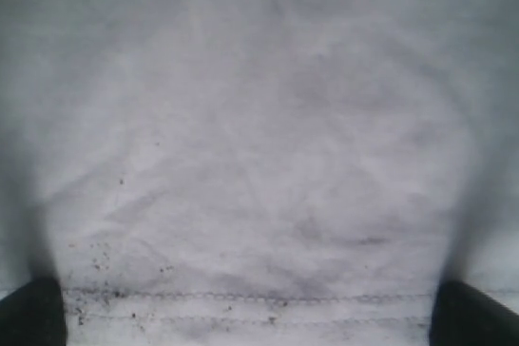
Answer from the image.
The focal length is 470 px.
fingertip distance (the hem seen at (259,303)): 0.2 in
